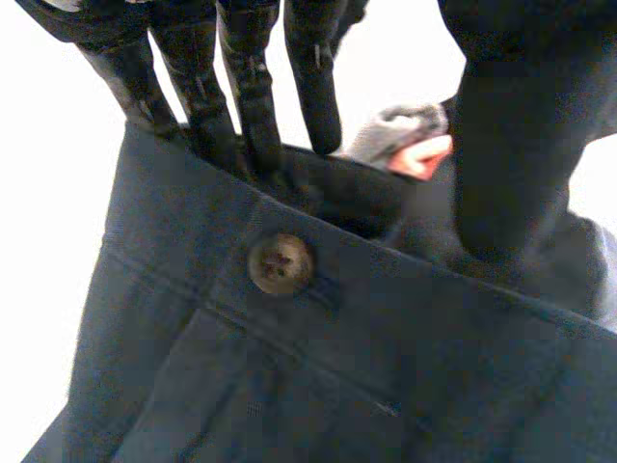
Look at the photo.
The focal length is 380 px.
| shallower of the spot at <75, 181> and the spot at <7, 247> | spot at <7, 247> |
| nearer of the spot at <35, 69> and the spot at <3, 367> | spot at <3, 367> |
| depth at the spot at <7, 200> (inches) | 20.8 |
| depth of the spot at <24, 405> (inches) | 19.4 |
